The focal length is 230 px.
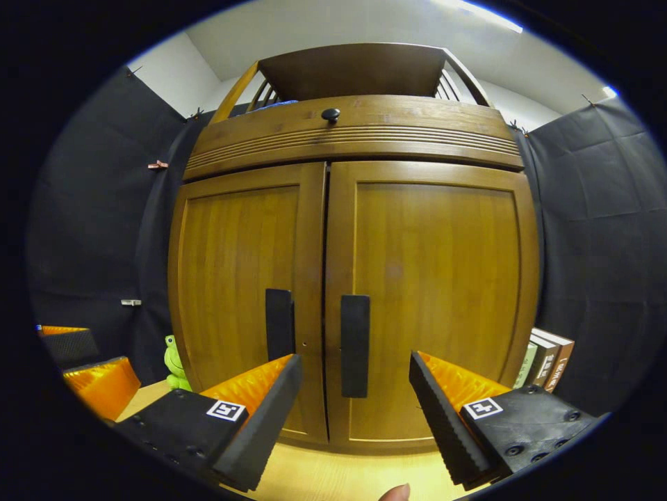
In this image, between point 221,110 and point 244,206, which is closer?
point 244,206

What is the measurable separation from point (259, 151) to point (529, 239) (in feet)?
1.334

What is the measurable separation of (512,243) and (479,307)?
0.102 metres

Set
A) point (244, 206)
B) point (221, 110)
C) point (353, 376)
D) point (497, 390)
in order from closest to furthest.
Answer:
point (497, 390) < point (353, 376) < point (244, 206) < point (221, 110)

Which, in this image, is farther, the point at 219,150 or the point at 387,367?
the point at 219,150

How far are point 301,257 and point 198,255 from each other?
17.3 centimetres

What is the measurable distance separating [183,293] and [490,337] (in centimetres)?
45.4

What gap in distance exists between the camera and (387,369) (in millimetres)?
235

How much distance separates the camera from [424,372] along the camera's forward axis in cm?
10.4

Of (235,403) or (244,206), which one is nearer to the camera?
(235,403)

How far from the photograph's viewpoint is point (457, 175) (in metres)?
0.235

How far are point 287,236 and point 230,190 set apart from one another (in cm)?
13.0

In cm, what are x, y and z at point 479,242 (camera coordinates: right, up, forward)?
(17.3, 1.2, 22.3)

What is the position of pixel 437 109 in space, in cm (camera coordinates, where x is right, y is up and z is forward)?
(15.6, 25.5, 25.5)

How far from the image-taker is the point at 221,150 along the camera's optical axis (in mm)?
315

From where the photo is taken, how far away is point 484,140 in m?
0.233

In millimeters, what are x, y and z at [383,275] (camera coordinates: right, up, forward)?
(57, -33, 247)

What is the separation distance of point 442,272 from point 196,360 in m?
0.414

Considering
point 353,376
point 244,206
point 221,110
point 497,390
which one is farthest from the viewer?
point 221,110

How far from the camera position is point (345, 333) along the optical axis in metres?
0.215

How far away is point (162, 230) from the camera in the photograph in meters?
0.760

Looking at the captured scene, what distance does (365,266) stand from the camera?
0.828 feet

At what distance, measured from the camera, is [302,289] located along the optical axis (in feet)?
0.861
